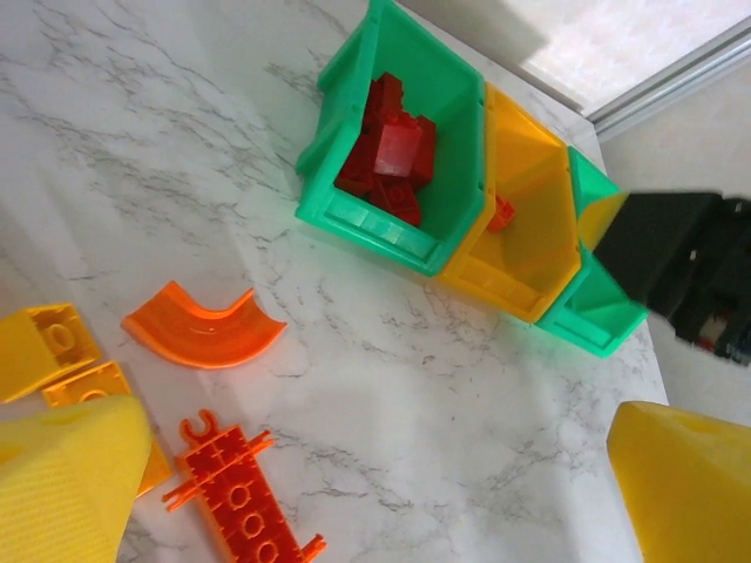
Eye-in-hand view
If the photo were rotated a quarter turn counterclockwise, would the orange lego at 191,334 end up nearer the bottom or top?

Bottom.

If this photo were placed immediately to the left of another photo, would the orange lego at 191,334 be closer to the join than to this photo's outer edge?

No.

Splitting the photo into two halves along a vertical line through the gripper, is the small yellow block at 45,340 missing from the left or right part?

Right.

Should the camera swing left or right to bring the small yellow block at 45,340 toward the centre of the view?

Left.

